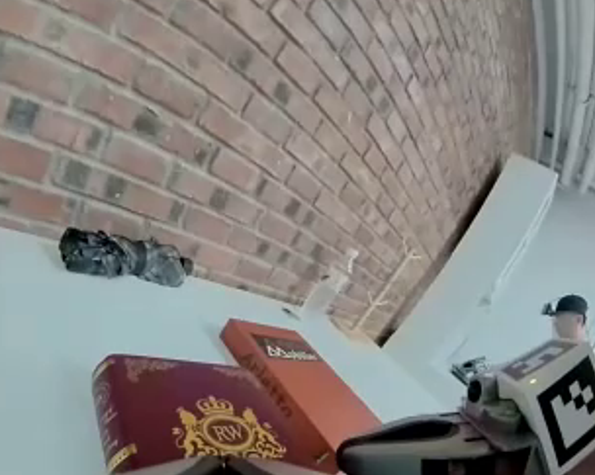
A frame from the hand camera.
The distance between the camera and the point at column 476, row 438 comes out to 16 cm.
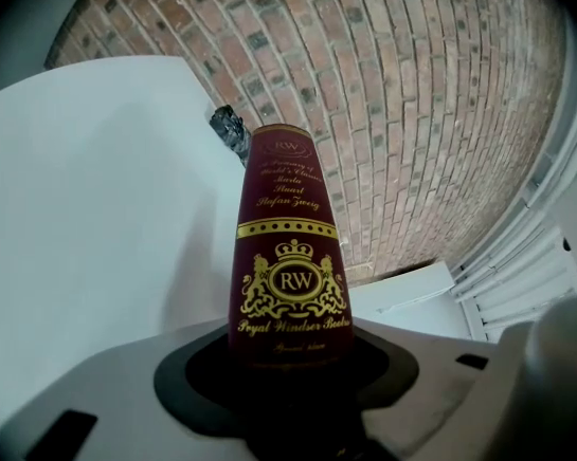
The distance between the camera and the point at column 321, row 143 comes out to 46 cm.
